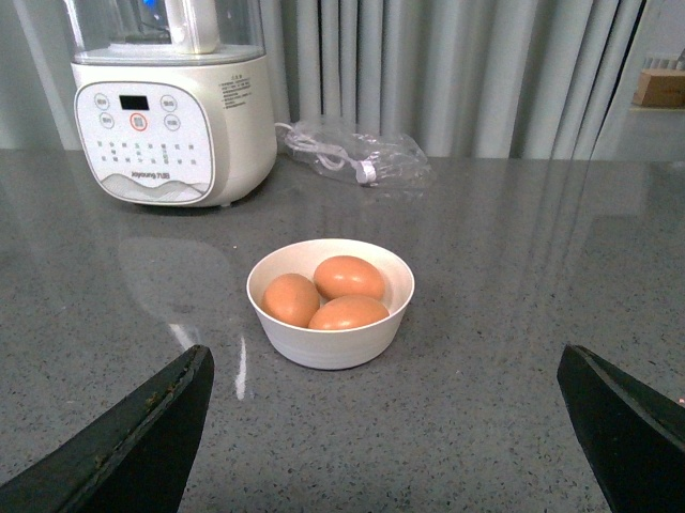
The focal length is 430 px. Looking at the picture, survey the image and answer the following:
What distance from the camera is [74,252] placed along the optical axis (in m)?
0.436

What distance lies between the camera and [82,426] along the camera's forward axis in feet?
0.825

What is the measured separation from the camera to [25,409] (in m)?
0.263

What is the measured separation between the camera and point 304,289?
12.05 inches

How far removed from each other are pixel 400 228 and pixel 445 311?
0.160 meters

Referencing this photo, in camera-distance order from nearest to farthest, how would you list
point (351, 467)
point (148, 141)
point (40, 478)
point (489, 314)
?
point (40, 478) → point (351, 467) → point (489, 314) → point (148, 141)

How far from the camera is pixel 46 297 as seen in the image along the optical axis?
36.8 cm

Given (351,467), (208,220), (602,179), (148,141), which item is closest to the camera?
(351,467)

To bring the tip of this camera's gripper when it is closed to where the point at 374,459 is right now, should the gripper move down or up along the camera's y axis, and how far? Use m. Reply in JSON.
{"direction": "down", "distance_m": 0.086}

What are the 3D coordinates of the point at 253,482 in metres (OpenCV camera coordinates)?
(-0.048, 0.116, 0.222)

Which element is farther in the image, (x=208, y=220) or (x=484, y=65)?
(x=484, y=65)

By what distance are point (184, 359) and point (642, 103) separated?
865mm

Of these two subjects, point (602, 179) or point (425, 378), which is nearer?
point (425, 378)

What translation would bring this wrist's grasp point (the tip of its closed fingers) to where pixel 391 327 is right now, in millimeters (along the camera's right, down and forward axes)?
(24, 21, 184)

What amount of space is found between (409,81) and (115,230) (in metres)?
0.484

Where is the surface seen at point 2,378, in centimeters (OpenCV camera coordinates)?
(-23.1, 7.9, 28.6)

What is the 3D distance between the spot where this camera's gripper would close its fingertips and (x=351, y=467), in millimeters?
157

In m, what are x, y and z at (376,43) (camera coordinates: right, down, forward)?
(0.048, -0.327, 0.632)

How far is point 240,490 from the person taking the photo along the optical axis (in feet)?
0.718

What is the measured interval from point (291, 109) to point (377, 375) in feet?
1.800

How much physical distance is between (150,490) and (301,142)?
0.656 m

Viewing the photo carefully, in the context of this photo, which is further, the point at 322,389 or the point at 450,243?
the point at 450,243

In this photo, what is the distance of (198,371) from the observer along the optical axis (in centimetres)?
9.4

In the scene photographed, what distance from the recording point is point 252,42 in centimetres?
60.6

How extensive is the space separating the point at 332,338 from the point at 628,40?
26.24 inches

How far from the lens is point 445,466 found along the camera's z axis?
230 millimetres

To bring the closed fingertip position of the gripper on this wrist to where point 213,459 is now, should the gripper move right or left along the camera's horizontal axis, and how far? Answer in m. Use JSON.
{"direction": "left", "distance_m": 0.080}
